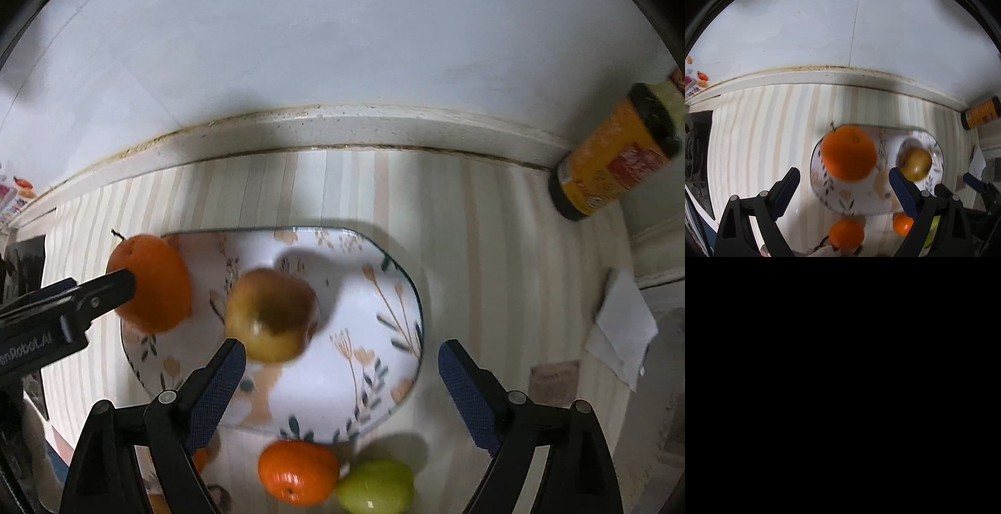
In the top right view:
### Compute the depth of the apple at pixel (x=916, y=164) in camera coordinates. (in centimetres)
16.2 centimetres

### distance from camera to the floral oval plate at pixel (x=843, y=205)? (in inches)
7.5 inches

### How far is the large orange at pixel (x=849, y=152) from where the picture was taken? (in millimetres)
148 millimetres

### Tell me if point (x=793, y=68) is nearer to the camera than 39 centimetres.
yep

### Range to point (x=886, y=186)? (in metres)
0.212 metres

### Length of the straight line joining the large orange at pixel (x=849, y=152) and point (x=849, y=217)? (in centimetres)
15.5 centimetres

